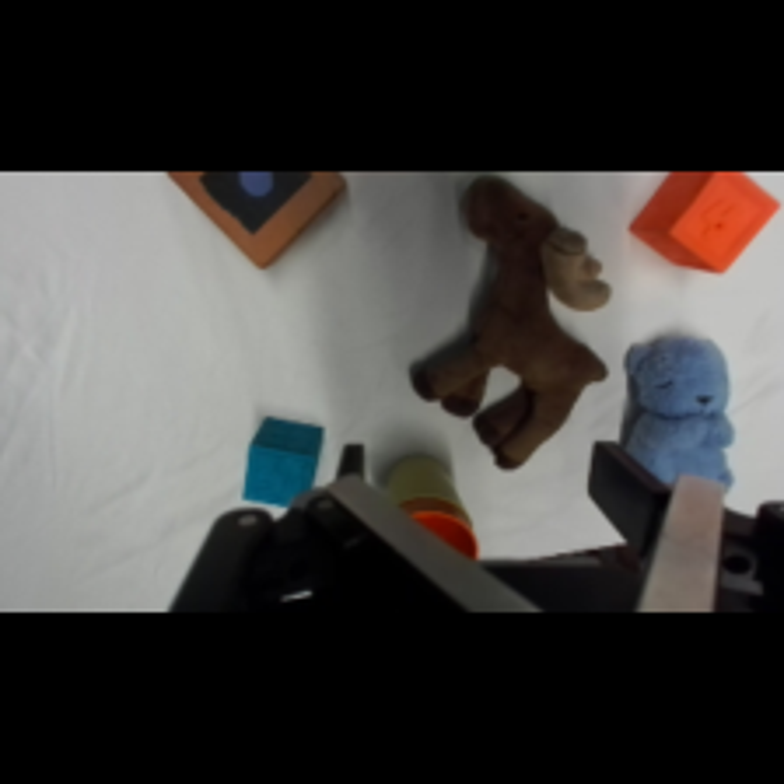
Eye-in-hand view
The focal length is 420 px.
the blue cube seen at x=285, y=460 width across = 52 mm
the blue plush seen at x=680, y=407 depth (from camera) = 336 mm
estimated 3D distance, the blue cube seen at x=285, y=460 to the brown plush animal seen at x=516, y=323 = 215 mm
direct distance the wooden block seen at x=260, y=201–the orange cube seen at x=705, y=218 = 307 mm
